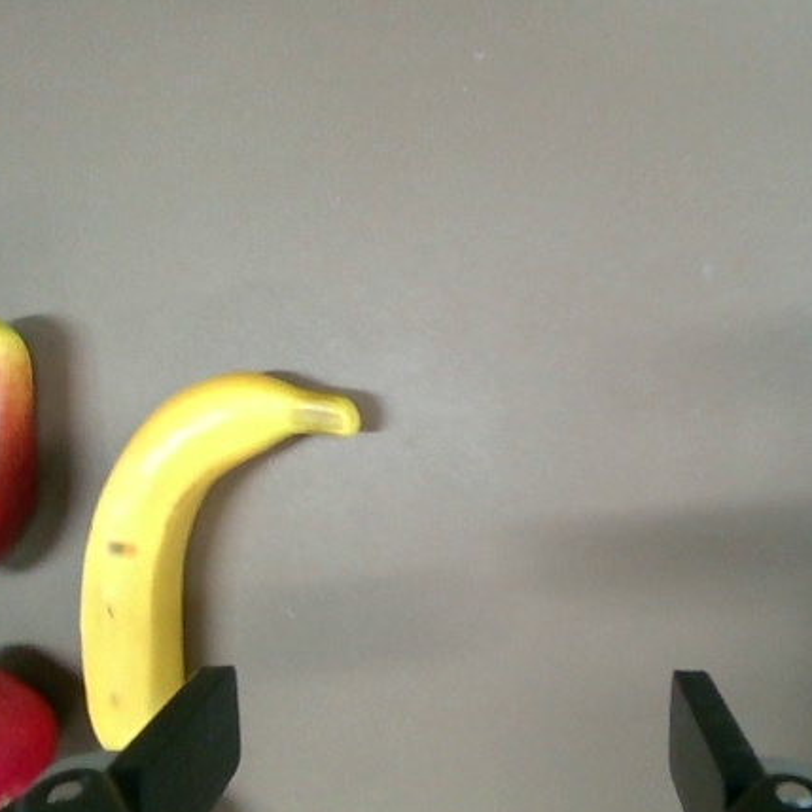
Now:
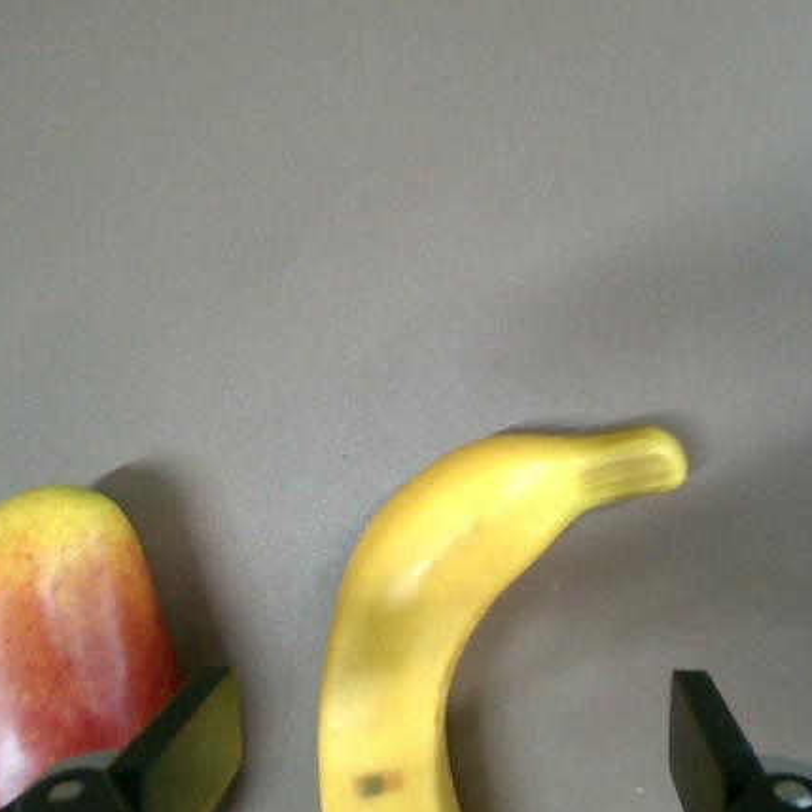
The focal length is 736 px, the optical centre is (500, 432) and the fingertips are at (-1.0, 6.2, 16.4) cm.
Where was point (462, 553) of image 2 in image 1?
[209, 436]
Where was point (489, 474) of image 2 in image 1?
[239, 395]
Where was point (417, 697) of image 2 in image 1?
[158, 509]
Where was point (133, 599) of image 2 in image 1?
[14, 400]
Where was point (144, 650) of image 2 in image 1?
[12, 433]
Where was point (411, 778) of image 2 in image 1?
[141, 552]
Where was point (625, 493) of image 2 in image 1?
[314, 430]
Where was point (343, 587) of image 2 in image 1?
[137, 434]
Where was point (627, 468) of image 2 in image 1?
[317, 416]
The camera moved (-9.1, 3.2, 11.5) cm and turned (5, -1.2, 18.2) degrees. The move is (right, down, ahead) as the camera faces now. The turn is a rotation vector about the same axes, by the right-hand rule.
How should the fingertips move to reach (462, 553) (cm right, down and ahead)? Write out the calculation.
In image 1: (209, 436)
Lens distortion: small
Without the rotation = (209, 436) rotated by (-5, 1.2, -18.2) degrees = (250, 588)
Parallax in x = 250 - 462 = -212 px
Pixels from centre = 250 - 500 = -250 px
Depth = (focal length * move right - pixels from centre * move ahead) / parallax = (736 * (-9.1) - (-250) * 11.5) / (-212) = (-6697.6 - (-2875)) / (-212) = -3822.6 / (-212) = 18.0 cm
Right of the camera = (x - centre x) * depth / focal length = (462 - 500) * 18.0 / 736 = -0.9 cm
Down from the camera = (y - centre y) * depth / focal length = (553 - 432) * 18.0 / 736 = 3.0 cm
Offset = (right, down, depth) - fingertips = (-0.9, 3.0, 18.0) - (-1.0, 6.2, 16.4) = (0.1, -3.2, 1.6) cm
Between the fingers? no
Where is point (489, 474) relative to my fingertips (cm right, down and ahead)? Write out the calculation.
In image 1: (239, 395)
Lens distortion: small
Without the rotation = (239, 395) rotated by (-5, 1.2, -18.2) degrees = (267, 539)
Parallax in x = 267 - 489 = -222 px
Pixels from centre = 267 - 500 = -233 px
Depth = (focal length * move right - pixels from centre * move ahead) / parallax = (736 * (-9.1) - (-233) * 11.5) / (-222) = (-6697.6 - (-2679.5)) / (-222) = -4018.1 / (-222) = 18.1 cm
Right of the camera = (x - centre x) * depth / focal length = (489 - 500) * 18.1 / 736 = -0.3 cm
Down from the camera = (y - centre y) * depth / focal length = (474 - 432) * 18.1 / 736 = 1.0 cm
Offset = (right, down, depth) - fingertips = (-0.3, 1.0, 18.1) - (-1.0, 6.2, 16.4) = (0.7, -5.2, 1.7) cm
Between the fingers? no
